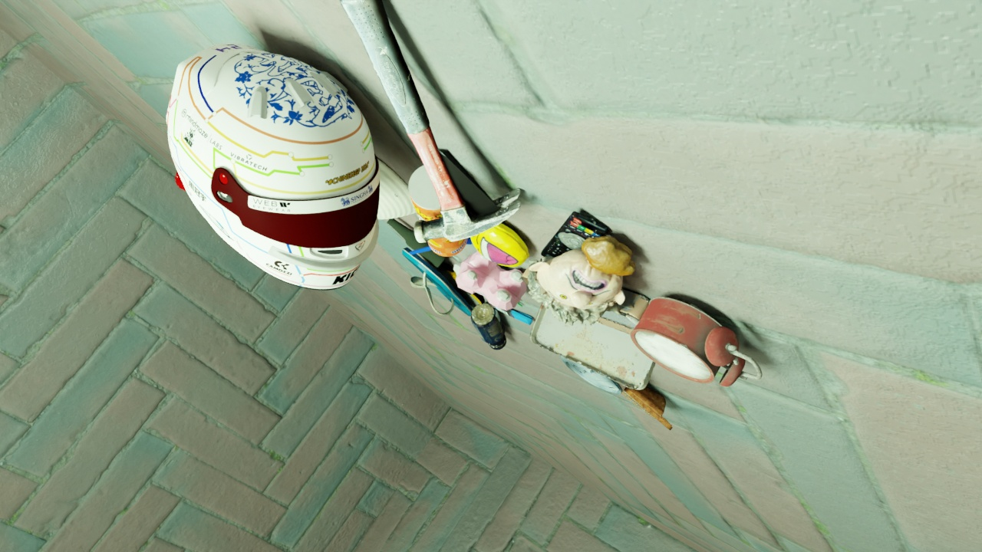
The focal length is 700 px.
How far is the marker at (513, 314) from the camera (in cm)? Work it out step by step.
Edges: (492, 306), (532, 322)
True size parallel to the image plane ≈ 8.2 cm
Apparent size = √((532 − 492)² + (322 − 306)²) = 43 px
Depth = focal length × true size / apparent size = 700 × 8.2 / 43 = 133.5 cm
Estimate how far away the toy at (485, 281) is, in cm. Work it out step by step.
Edges: (456, 265), (519, 301)
True size parallel to the image plane ≈ 12.0 cm
Apparent size = √((519 − 456)² + (301 − 265)²) = 73 px
Depth = focal length × true size / apparent size = 700 × 12.0 / 73 = 115.1 cm
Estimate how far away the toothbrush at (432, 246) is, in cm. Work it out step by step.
Edges: (412, 248), (462, 251)
True size parallel to the image plane ≈ 8.3 cm
Apparent size = √((462 − 412)² + (251 − 248)²) = 50 px
Depth = focal length × true size / apparent size = 700 × 8.3 / 50 = 116.2 cm
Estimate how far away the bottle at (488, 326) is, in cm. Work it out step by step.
Edges: (477, 304), (503, 347)
True size parallel to the image plane ≈ 10.3 cm
Apparent size = √((503 − 477)² + (347 − 304)²) = 50 px
Depth = focal length × true size / apparent size = 700 × 10.3 / 50 = 144.2 cm
